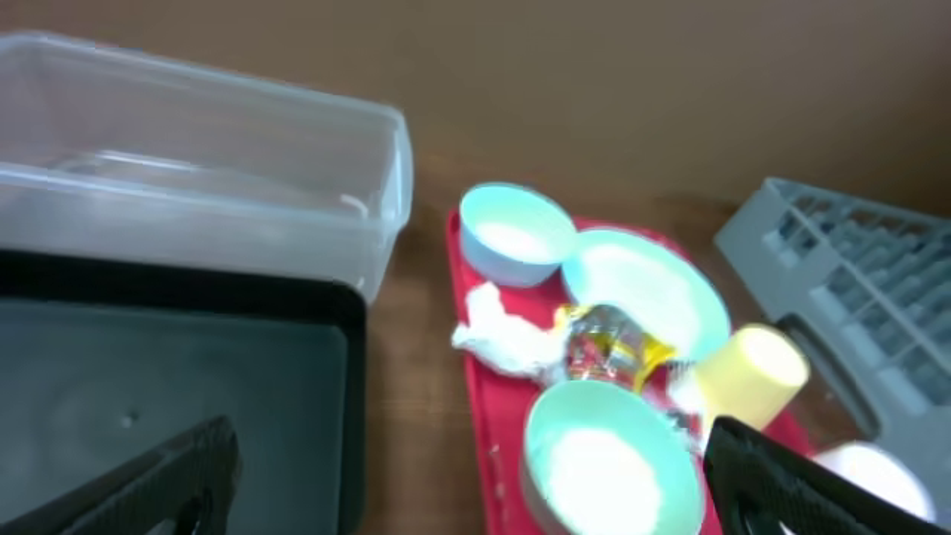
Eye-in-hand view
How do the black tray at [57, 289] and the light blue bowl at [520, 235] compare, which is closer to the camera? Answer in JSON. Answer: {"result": "black tray"}
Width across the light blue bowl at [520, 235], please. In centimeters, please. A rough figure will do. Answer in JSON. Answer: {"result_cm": 11}
